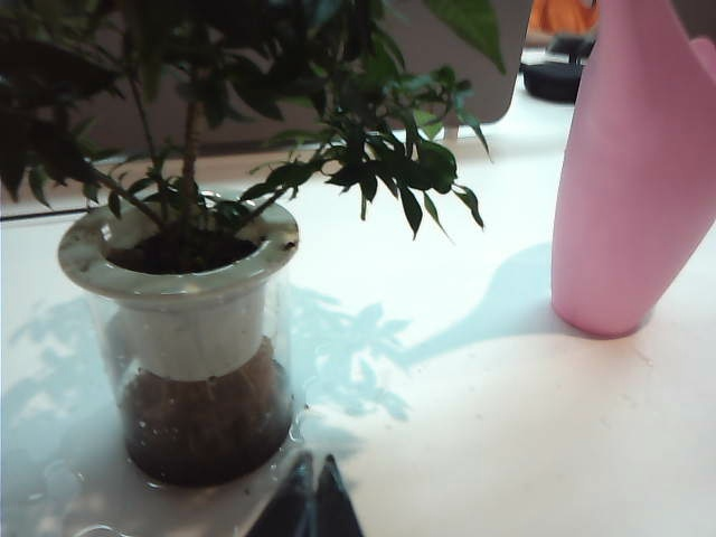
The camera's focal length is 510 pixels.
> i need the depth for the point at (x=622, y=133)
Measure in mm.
~322 millimeters
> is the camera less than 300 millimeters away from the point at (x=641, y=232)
No
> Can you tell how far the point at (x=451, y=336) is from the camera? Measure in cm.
~41.7 centimeters
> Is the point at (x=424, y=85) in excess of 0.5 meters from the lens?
No
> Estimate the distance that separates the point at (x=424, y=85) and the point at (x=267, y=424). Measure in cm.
~20.9 centimeters
